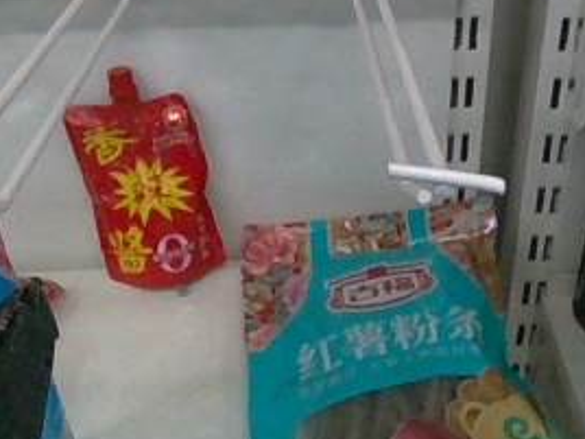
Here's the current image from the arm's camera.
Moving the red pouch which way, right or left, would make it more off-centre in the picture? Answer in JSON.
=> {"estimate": "left"}
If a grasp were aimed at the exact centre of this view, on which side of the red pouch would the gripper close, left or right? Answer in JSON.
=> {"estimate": "right"}
